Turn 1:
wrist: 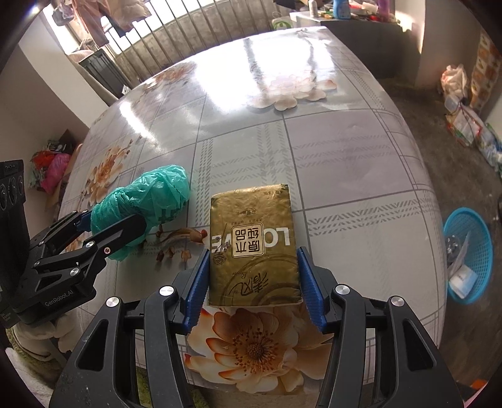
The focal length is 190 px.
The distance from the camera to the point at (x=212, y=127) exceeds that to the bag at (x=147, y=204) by 7.2 cm.
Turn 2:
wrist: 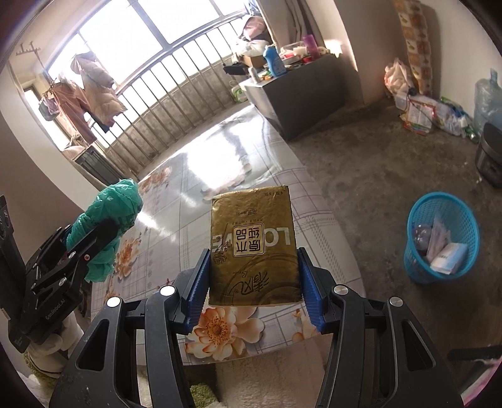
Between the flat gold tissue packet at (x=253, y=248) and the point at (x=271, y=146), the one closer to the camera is the flat gold tissue packet at (x=253, y=248).
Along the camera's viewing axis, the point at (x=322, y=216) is 25.3 cm out.
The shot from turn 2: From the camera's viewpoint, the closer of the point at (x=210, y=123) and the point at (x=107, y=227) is the point at (x=107, y=227).
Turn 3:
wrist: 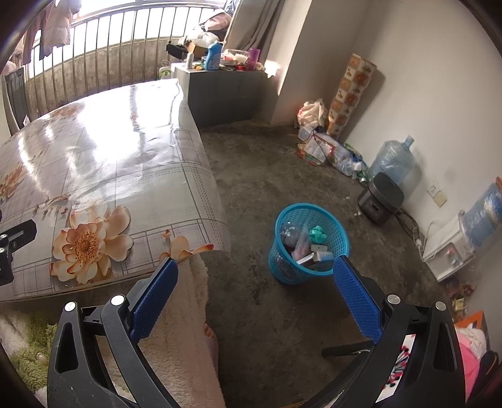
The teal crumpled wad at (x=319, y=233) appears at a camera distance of 60.5 cm.
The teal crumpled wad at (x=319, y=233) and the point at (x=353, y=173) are 82.6 cm apart.
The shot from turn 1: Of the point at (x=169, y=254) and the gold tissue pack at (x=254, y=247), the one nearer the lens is the gold tissue pack at (x=254, y=247).
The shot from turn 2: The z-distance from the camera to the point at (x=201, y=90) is 195.7 cm.
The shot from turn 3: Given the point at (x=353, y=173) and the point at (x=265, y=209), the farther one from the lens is the point at (x=353, y=173).
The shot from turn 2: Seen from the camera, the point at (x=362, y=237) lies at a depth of 64.1 cm.
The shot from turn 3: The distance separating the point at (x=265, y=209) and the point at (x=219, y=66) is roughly 89.6 cm.
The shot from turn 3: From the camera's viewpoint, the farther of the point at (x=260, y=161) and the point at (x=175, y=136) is the point at (x=260, y=161).
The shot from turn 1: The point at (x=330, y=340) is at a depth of 9.9 cm.
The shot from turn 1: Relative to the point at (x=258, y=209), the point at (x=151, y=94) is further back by 20.3 cm.
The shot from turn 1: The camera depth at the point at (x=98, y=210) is 12.8 cm.
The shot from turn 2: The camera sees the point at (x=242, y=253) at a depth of 11.1 cm.
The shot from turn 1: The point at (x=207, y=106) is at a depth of 23.2 cm.
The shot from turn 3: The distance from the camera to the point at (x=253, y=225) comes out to 81.0 cm.
